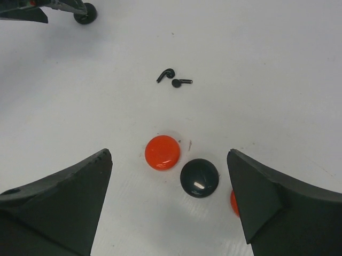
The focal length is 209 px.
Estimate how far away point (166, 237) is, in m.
0.26
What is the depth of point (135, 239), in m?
0.26
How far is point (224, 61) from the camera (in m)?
0.34
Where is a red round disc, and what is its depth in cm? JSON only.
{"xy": [162, 152], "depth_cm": 27.7}
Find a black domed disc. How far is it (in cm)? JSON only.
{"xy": [199, 177], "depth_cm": 25.7}
